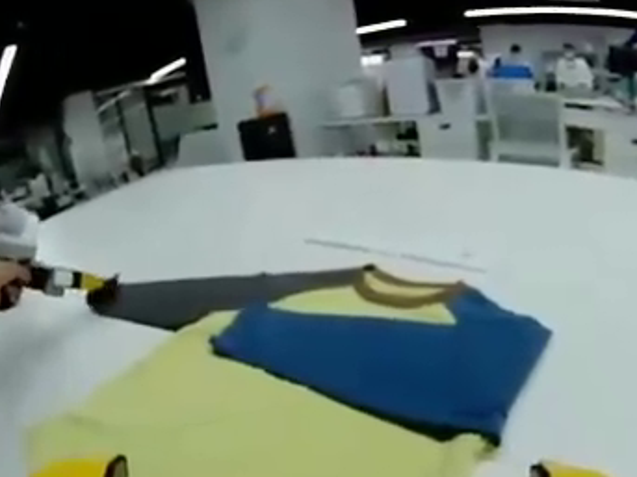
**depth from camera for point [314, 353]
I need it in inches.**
13.8 in

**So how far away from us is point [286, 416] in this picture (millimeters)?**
286 mm

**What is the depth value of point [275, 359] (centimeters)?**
35.1 cm

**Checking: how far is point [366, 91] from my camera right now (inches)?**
106.0 in

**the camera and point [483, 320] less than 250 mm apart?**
No

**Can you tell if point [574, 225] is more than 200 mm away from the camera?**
Yes

